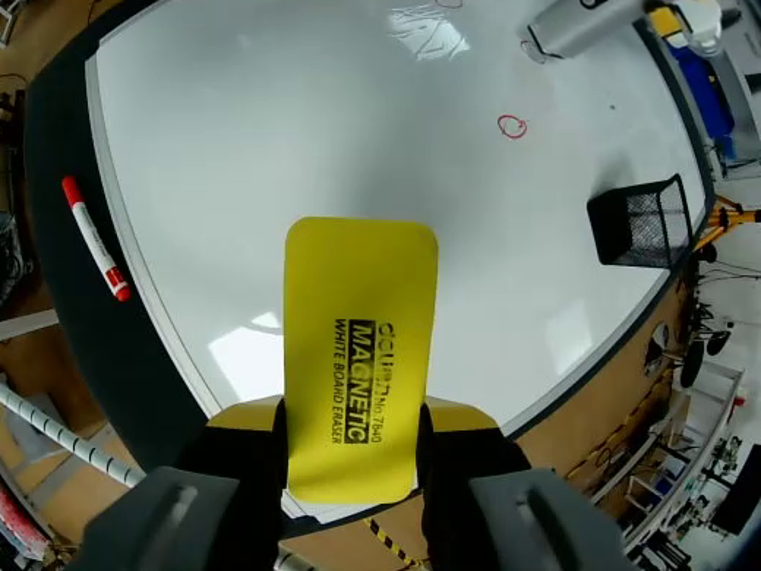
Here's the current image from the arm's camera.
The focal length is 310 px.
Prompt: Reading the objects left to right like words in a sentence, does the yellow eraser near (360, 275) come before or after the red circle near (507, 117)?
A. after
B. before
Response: B.

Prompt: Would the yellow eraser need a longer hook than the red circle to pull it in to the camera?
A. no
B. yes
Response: A.

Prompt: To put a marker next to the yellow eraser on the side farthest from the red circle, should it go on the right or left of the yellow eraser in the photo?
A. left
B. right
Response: A.

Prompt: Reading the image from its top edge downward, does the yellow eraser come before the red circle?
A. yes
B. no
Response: B.

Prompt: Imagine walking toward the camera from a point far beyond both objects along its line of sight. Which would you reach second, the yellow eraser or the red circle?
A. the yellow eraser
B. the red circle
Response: A.

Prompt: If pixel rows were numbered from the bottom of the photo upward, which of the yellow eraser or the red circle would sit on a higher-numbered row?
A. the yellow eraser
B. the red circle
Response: B.

